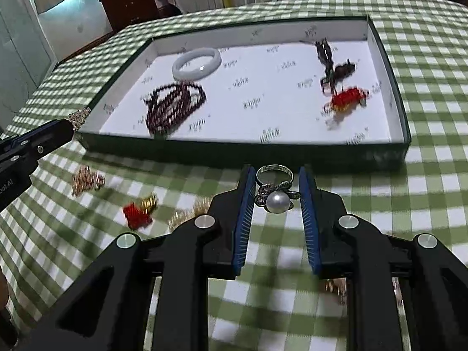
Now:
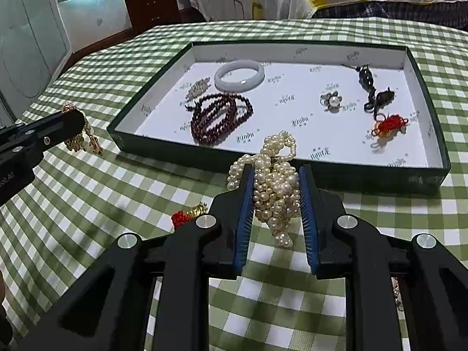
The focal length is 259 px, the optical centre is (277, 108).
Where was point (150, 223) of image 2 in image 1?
[108, 218]
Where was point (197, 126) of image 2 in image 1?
[152, 119]
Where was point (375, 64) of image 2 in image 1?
[337, 37]
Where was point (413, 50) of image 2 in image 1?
[377, 20]
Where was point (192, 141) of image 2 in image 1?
[148, 134]
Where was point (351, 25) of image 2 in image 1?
[317, 3]
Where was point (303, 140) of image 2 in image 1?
[254, 122]
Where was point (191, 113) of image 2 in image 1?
[147, 107]
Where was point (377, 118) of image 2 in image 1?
[334, 93]
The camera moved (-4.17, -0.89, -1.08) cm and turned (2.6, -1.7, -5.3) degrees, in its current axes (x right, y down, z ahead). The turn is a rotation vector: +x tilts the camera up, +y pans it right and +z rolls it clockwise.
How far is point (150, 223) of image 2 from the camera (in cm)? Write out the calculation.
Same point in image 1: (108, 218)
Lens distortion: too large to triangulate
Depth by eye: about 18.9 cm
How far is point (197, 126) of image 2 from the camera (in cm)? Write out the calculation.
Same point in image 1: (152, 119)
Lens distortion: too large to triangulate
Depth by eye: about 27.2 cm
